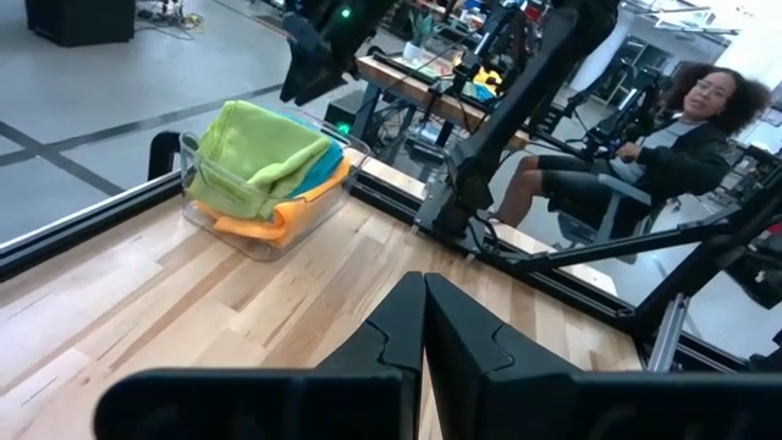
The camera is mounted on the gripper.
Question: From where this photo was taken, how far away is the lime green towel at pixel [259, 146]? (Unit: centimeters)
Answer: It's about 53.8 centimeters away.

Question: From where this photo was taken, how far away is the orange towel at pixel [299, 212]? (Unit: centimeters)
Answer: It's about 47.5 centimeters away.

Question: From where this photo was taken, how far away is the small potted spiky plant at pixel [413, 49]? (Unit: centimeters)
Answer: It's about 200.7 centimeters away.

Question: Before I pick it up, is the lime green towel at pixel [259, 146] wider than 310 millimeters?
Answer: no

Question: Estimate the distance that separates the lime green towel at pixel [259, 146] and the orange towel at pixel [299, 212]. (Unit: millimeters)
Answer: It comes to 132 millimeters.

